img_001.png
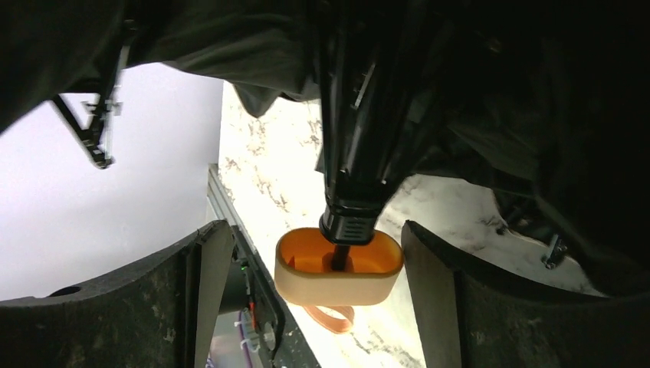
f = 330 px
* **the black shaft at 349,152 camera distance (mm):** 99
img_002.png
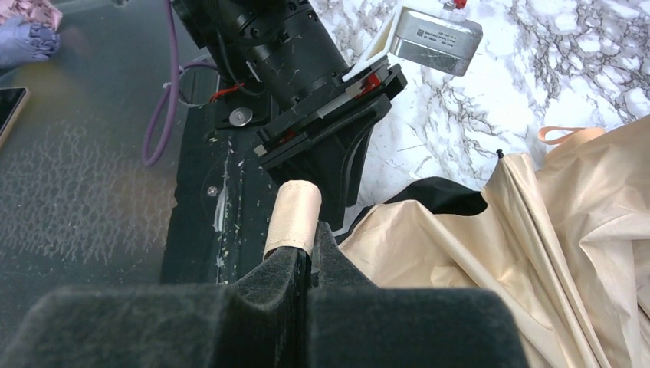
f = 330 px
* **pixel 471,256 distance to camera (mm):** 197
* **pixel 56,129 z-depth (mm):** 469
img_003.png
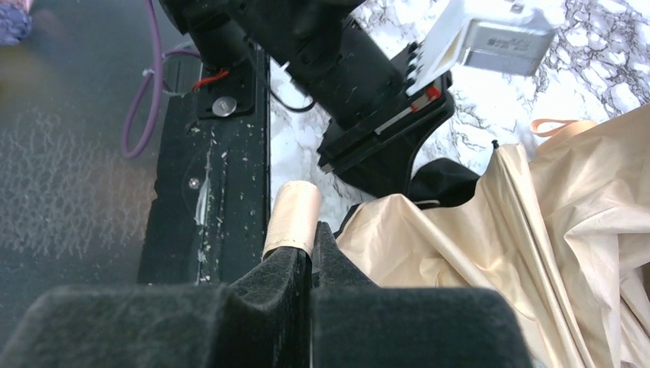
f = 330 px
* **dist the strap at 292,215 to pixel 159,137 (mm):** 338
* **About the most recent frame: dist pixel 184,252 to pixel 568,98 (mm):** 417
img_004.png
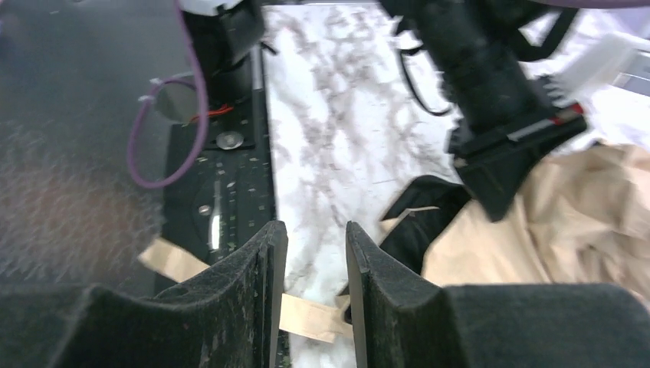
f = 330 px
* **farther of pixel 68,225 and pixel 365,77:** pixel 365,77
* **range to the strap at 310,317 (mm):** 320
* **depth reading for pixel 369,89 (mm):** 508
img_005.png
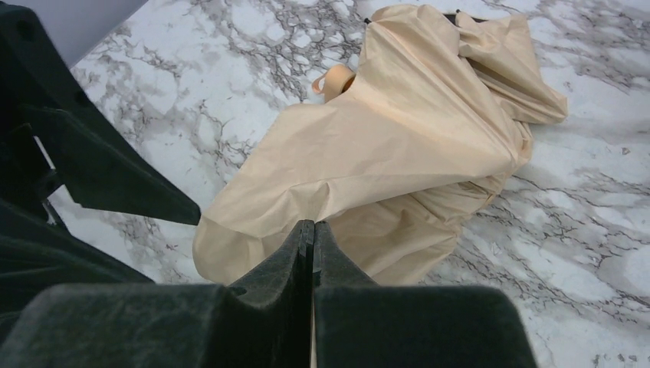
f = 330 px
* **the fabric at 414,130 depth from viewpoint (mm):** 209
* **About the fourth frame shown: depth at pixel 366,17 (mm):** 604
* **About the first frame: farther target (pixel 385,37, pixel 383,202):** pixel 383,202
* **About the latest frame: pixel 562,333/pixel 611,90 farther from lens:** pixel 611,90
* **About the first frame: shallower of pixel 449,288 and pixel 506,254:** pixel 449,288
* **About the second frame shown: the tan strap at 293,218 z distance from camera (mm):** 116
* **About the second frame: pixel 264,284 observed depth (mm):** 78
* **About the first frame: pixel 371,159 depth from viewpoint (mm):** 100
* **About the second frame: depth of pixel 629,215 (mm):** 169
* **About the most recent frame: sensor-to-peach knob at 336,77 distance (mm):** 304
